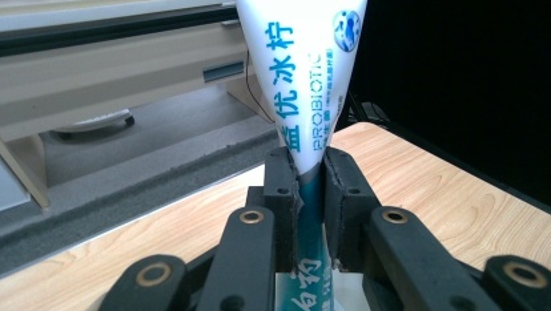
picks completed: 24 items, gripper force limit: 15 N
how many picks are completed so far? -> 24 items
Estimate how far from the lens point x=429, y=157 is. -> Approximately 45.8 cm.
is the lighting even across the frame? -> no, the upper right is very dark
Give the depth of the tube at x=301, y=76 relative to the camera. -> Approximately 8.3 cm.
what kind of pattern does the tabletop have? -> light wood grain
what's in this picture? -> A black gripper is holding a white and teal package with Chinese lettering over a light wood-look surface, with beige and grey furniture behind it.
